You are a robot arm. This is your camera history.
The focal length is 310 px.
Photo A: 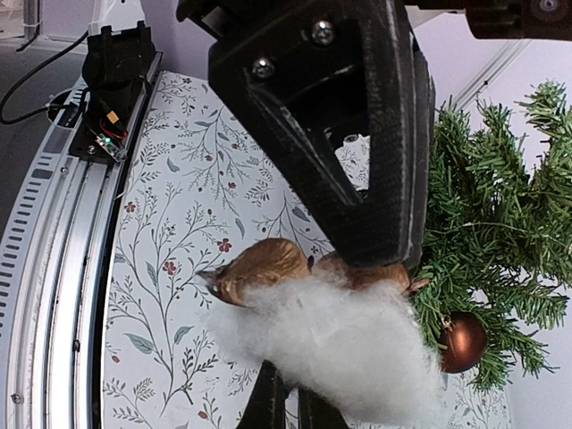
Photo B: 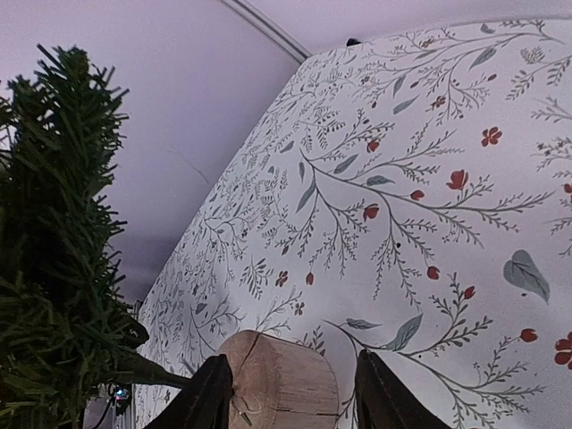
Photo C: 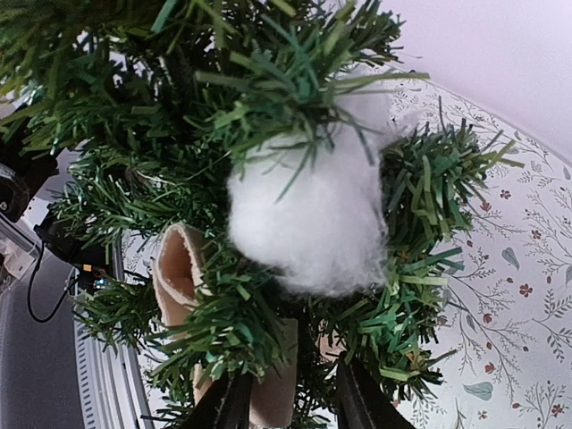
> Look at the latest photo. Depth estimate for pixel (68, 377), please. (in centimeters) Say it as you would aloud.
Thirty-eight centimetres.
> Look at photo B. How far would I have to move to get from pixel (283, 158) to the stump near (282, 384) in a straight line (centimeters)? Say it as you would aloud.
Thirty-two centimetres.
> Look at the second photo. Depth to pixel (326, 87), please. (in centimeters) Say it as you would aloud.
Forty-three centimetres.
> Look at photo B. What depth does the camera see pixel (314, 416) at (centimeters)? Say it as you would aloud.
Fifteen centimetres.
